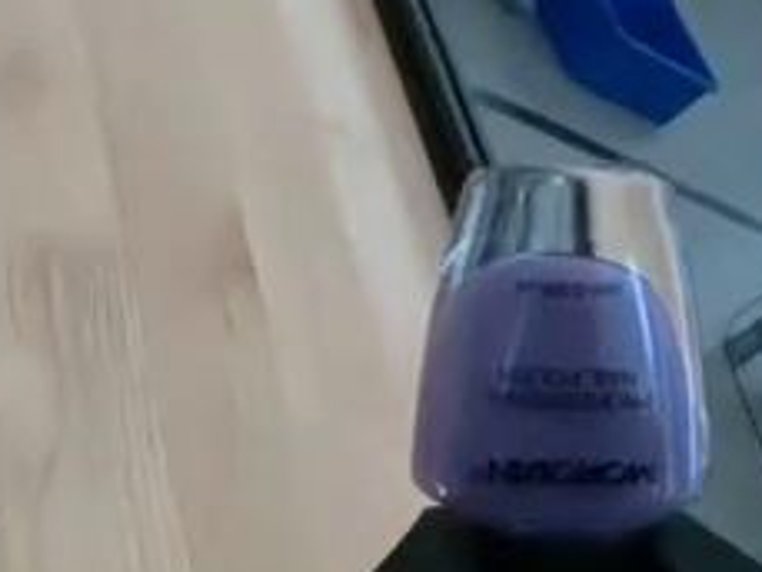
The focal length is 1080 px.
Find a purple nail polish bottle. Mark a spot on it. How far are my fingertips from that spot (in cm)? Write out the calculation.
Where the fingertips would meet: pixel (546, 547), depth ≈ 10.9 cm
Purple nail polish bottle: pixel (564, 387), depth ≈ 8.8 cm
Ahead = object depth - fingertip depth = 8.8 - 10.9 = -2.1 cm
Right of the fingertips ≈ -0.1 cm
Down from the fingertips ≈ -1.7 cm
Distance = sqrt(ahead^2 + right^2 + down^2) = sqrt((-2.1)^2 + (-0.1)^2 + (-1.7)^2) = 2.7 cm
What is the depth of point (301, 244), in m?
0.373
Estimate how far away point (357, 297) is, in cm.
37.8
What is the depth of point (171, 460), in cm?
28.4
